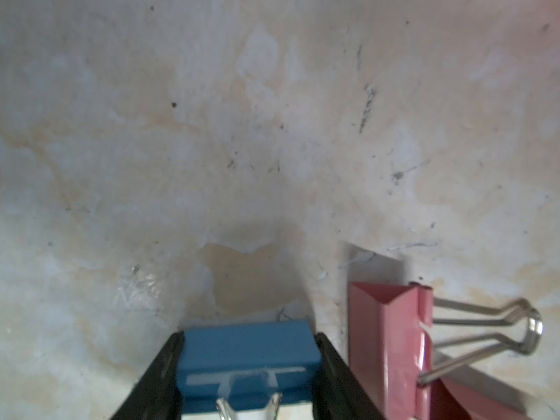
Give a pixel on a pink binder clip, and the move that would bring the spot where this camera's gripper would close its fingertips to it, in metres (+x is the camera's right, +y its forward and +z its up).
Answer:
(386, 345), offset (0.048, -0.008, 0.007)

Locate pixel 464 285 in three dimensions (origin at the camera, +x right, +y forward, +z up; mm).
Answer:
(76, 108, -29)

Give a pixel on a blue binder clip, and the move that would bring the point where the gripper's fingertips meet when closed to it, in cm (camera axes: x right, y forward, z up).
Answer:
(246, 358), offset (0.0, -1.5, 0.3)

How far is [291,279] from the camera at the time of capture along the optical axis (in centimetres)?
9.7

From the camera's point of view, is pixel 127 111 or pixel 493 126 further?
pixel 493 126

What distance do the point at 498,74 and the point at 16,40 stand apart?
7.09 inches

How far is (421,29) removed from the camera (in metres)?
0.095

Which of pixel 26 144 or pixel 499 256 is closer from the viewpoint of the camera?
pixel 26 144

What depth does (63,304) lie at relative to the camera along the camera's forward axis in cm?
8.5

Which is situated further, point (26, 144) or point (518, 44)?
point (518, 44)

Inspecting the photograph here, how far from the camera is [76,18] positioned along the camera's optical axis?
0.076 meters

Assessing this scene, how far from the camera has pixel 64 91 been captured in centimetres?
7.8

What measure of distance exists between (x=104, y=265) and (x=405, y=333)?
0.378 ft

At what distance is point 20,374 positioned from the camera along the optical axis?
85mm

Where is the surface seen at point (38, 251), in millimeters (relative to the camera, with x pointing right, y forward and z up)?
(-95, 81, -15)

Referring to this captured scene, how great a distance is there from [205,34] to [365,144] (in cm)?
7.1

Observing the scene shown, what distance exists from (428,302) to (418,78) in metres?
0.079

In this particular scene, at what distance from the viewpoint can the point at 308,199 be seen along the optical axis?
0.095 m

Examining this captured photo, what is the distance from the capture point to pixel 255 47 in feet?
0.283
